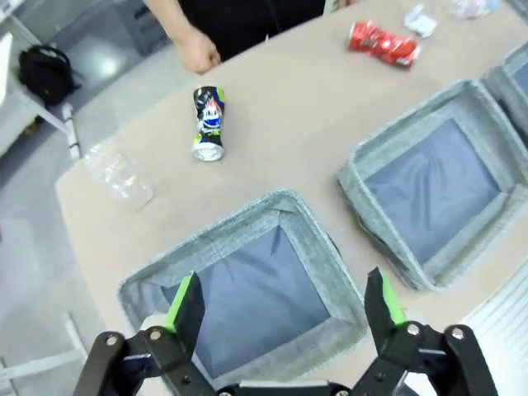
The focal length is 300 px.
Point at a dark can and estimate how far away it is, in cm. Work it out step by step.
Pixel: (207, 124)
Edge pixels: (207, 161), (209, 86)
Size in pixels = √((209 − 207)² + (161 − 86)²) = 75 px
Actual size ≈ 12.0 cm
Depth = focal length × actual size / size in pixels = 300 × 12.0 / 75 = 48.0 cm
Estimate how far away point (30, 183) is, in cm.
155.4
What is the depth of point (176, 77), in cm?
161.5
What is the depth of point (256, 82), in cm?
49.2
